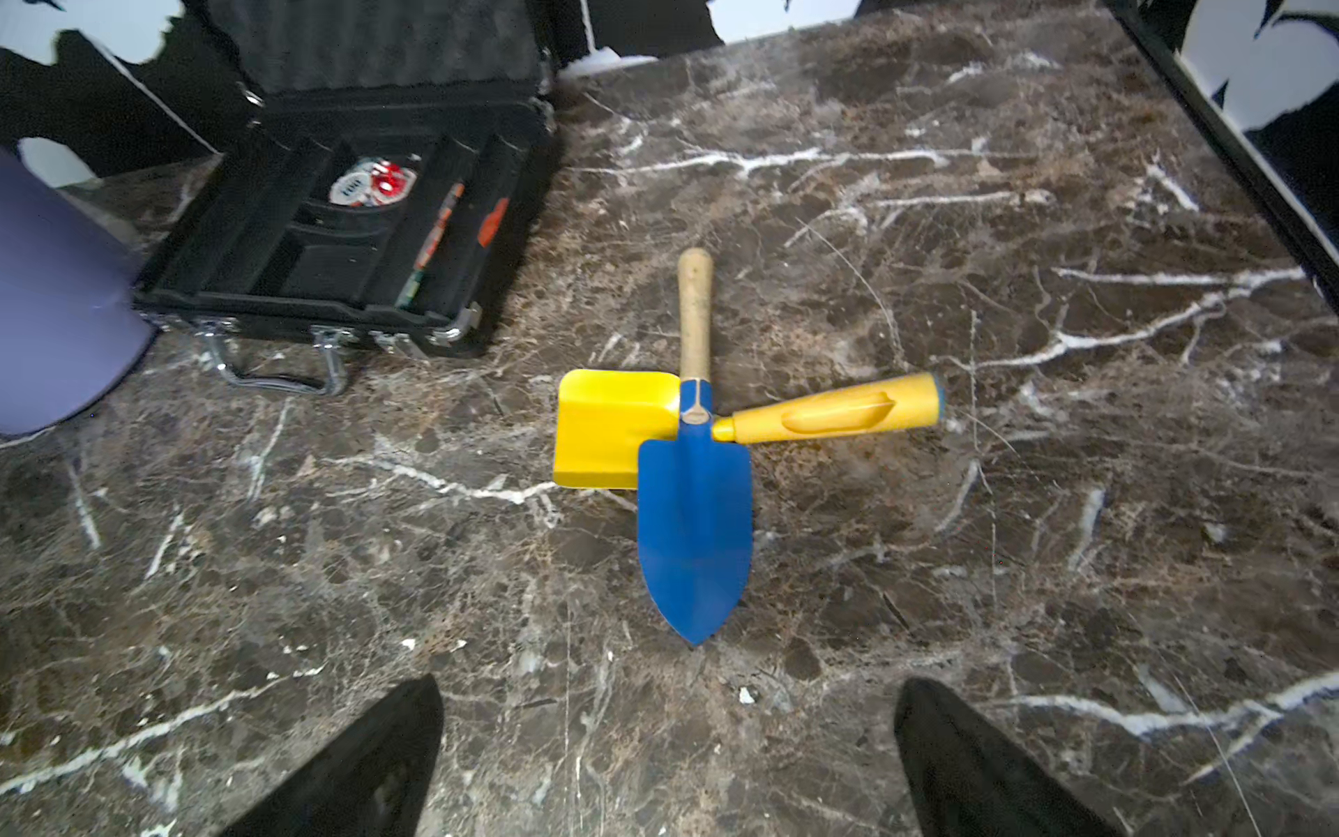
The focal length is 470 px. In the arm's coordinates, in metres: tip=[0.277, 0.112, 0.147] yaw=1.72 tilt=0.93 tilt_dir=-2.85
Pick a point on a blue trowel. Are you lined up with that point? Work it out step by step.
Blue trowel: pixel (694, 522)
Going straight down, the gripper lands at: (724, 686)
Offset right in the picture ≈ -0.010 m
Offset up in the picture ≈ 0.069 m
Picture right, in the arm's axes = (cos(yaw), sin(yaw)) = (cos(1.72), sin(1.72)) = (-0.149, 0.989)
Picture up, in the arm's axes = (-sin(yaw), cos(yaw)) = (-0.989, -0.149)
Move = offset right * picture right + offset up * picture up = -0.010 * (-0.149, 0.989) + 0.069 * (-0.989, -0.149) = (-0.067, -0.020) m
New position = tip + move = (0.277, 0.112) + (-0.067, -0.020) = (0.210, 0.092) m
Length of the move = sqrt((-0.067)^2 + (-0.020)^2) = 0.070 m
Lined up (within 0.02 m)? 0.070 >= 0.02, so no
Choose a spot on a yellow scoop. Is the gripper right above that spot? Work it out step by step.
Yellow scoop: pixel (608, 428)
Going straight down, the gripper lands at: (724, 686)
Offset right in the picture ≈ -0.058 m
Offset up in the picture ≈ 0.121 m
Picture right, in the arm's axes = (cos(yaw), sin(yaw)) = (cos(1.72), sin(1.72)) = (-0.149, 0.989)
Picture up, in the arm's axes = (-sin(yaw), cos(yaw)) = (-0.989, -0.149)
Move = offset right * picture right + offset up * picture up = -0.058 * (-0.149, 0.989) + 0.121 * (-0.989, -0.149) = (-0.111, -0.075) m
New position = tip + move = (0.277, 0.112) + (-0.111, -0.075) = (0.166, 0.037) m
Length of the move = sqrt((-0.111)^2 + (-0.075)^2) = 0.134 m
Lined up (within 0.02 m)? 0.134 >= 0.02, so no
